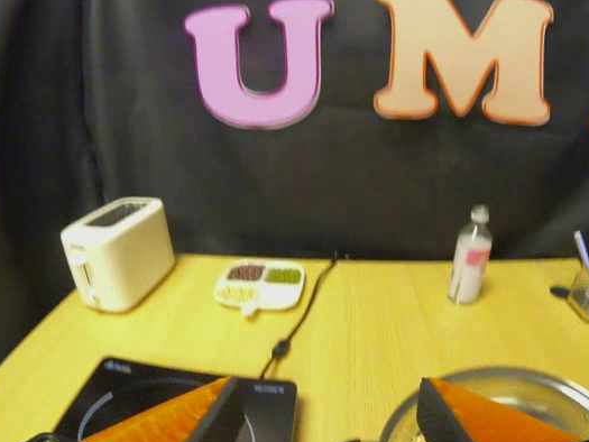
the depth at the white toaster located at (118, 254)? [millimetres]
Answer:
566 mm.
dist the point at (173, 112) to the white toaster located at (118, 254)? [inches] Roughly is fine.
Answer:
I get 14 in.
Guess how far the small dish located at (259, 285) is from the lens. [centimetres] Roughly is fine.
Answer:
67 cm from the camera.
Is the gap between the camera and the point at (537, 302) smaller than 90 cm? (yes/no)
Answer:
yes
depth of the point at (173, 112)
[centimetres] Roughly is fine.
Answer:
Close to 71 cm.
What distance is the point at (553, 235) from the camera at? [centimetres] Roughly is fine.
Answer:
Somewhere near 65 cm.
